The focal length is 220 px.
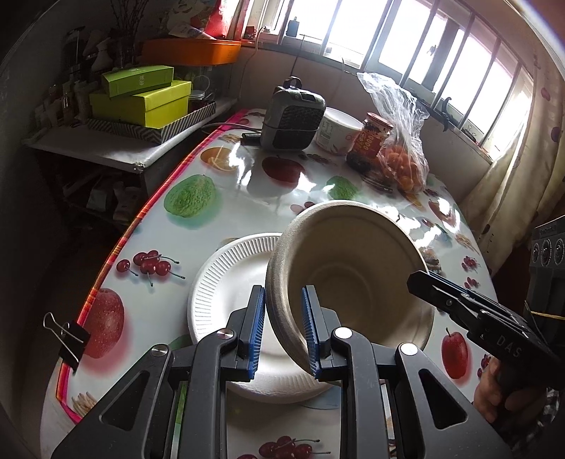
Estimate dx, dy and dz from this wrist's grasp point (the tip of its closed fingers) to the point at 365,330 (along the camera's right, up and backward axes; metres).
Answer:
(0.071, -0.044, -0.030)

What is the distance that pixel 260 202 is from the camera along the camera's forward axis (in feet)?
1.028

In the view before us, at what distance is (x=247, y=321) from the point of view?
88mm

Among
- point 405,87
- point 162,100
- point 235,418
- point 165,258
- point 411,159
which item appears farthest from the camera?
point 405,87

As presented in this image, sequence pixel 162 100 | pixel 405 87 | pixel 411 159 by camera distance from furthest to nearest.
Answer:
pixel 405 87 > pixel 411 159 > pixel 162 100

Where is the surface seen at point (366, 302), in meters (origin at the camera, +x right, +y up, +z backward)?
(0.074, -0.057, -0.173)

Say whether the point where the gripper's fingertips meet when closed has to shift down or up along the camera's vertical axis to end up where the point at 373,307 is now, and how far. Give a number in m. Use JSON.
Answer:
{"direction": "down", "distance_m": 0.026}

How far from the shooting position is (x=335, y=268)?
0.581ft

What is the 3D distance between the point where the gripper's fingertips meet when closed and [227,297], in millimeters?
91

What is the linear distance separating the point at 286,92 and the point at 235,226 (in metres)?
0.249

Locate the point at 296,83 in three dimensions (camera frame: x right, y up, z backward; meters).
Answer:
(0.029, 0.300, -0.347)

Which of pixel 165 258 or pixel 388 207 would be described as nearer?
pixel 165 258

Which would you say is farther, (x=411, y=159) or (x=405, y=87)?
(x=405, y=87)

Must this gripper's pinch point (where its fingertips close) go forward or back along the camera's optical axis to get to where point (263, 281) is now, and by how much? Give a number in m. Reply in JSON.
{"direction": "forward", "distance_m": 0.092}

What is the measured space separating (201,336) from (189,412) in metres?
0.137

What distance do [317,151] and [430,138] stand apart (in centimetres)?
47.6

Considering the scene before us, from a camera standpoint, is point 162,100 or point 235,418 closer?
point 235,418

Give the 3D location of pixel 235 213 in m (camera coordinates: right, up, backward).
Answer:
(-0.062, 0.032, -0.288)

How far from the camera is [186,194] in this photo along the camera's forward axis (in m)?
0.286

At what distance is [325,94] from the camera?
0.584 metres

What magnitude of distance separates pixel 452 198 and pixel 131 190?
3.296 feet

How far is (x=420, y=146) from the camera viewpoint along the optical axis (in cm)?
45.1

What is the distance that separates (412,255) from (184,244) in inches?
9.31

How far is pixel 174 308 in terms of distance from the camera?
0.191m

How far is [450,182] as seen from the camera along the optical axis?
65.7cm

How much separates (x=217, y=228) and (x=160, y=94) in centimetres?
33.1

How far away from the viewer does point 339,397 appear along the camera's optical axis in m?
0.169
